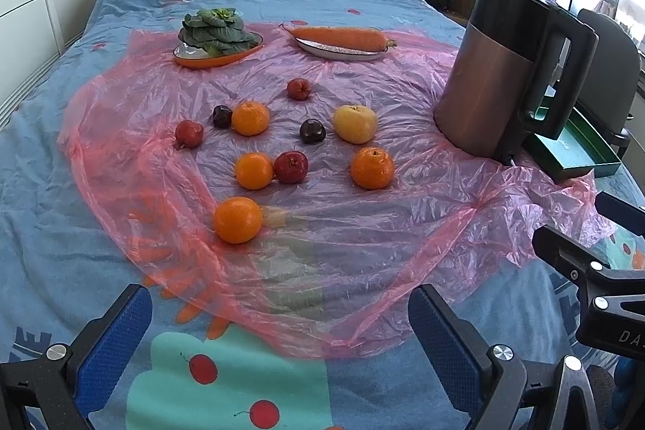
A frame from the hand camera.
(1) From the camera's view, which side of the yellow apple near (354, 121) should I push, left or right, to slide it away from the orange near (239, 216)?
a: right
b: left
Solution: b
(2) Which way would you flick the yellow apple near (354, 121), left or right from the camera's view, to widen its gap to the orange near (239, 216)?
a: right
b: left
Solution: a
